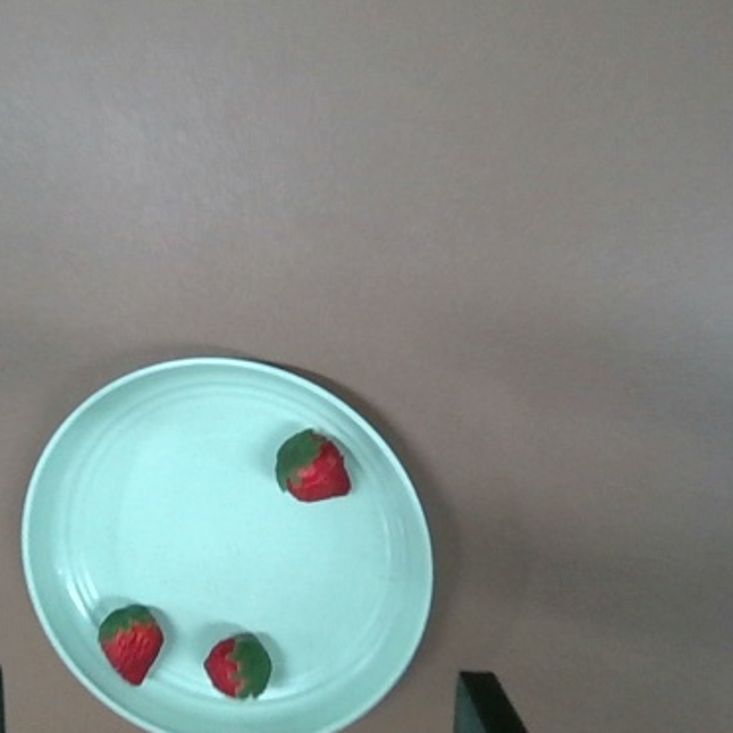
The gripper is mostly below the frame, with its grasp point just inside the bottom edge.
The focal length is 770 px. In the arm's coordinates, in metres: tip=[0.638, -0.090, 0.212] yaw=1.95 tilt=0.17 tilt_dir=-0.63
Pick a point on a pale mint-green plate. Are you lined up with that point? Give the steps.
Pale mint-green plate: at (161, 510)
Going straight down, the gripper lands at: (317, 489)
Offset right in the image ≈ -0.081 m
Offset up in the image ≈ -0.020 m
Image right, in the arm's axes = (cos(yaw), sin(yaw)) = (cos(1.95), sin(1.95)) = (-0.370, 0.929)
Image up, in the arm's axes = (-sin(yaw), cos(yaw)) = (-0.929, -0.370)
Move = offset right × image right + offset up × image up = -0.081 × (-0.370, 0.929) + (-0.020) × (-0.929, -0.370) = (0.049, -0.068) m
Goal = tip + move = (0.638, -0.090) + (0.049, -0.068) = (0.687, -0.158) m
Length of the move = √(0.049² + (-0.068)²) = 0.084 m
Lined up (within 0.02 m)? 0.084 ≥ 0.02, so no
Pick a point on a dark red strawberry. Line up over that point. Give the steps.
Dark red strawberry: at (240, 664)
Going straight down, the gripper lands at: (317, 489)
Offset right in the image ≈ -0.039 m
Offset up in the image ≈ -0.091 m
Image right, in the arm's axes = (cos(yaw), sin(yaw)) = (cos(1.95), sin(1.95)) = (-0.370, 0.929)
Image up, in the arm's axes = (-sin(yaw), cos(yaw)) = (-0.929, -0.370)
Move = offset right × image right + offset up × image up = -0.039 × (-0.370, 0.929) + (-0.091) × (-0.929, -0.370) = (0.099, -0.003) m
Goal = tip + move = (0.638, -0.090) + (0.099, -0.003) = (0.737, -0.093) m
Length of the move = √(0.099² + (-0.003)²) = 0.099 m
Lined up before the move (within 0.02 m)? 0.099 ≥ 0.02, so no
